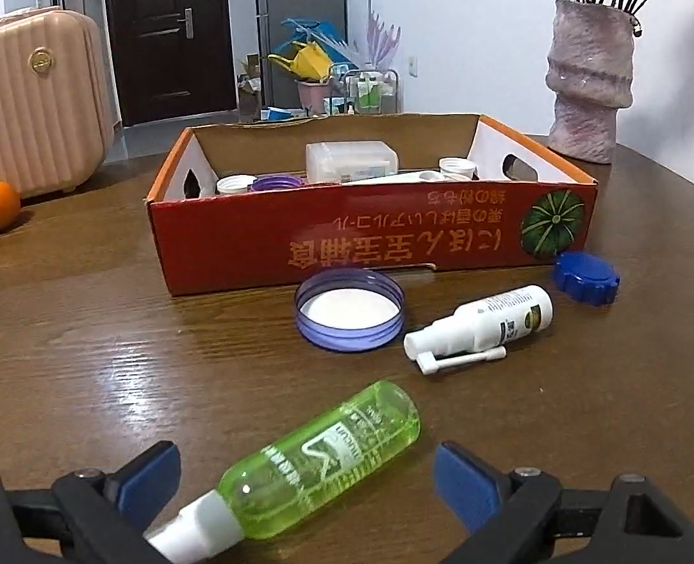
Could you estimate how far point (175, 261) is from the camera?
300 mm

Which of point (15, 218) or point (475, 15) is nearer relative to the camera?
point (15, 218)

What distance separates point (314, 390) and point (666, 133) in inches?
31.06

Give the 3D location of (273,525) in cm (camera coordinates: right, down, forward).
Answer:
(-2.5, 8.7, 15.5)

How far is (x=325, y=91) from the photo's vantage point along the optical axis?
8.042ft

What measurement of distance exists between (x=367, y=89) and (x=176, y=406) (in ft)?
6.28

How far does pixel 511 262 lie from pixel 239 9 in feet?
15.21

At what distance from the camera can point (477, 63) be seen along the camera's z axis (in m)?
1.35

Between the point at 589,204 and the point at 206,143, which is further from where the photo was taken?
the point at 206,143

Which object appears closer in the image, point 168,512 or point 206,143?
point 168,512

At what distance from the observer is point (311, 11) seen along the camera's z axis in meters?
2.68

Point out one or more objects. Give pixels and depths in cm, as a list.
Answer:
- green bottle (322,461): 16.8 cm

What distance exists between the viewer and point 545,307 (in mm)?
269

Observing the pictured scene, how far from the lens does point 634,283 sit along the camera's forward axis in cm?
33.9

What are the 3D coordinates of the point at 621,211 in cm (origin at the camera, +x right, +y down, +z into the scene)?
(31.1, -8.6, 47.4)

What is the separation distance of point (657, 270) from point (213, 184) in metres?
0.43

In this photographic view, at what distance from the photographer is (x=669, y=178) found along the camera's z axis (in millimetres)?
621

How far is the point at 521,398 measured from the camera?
0.772 ft
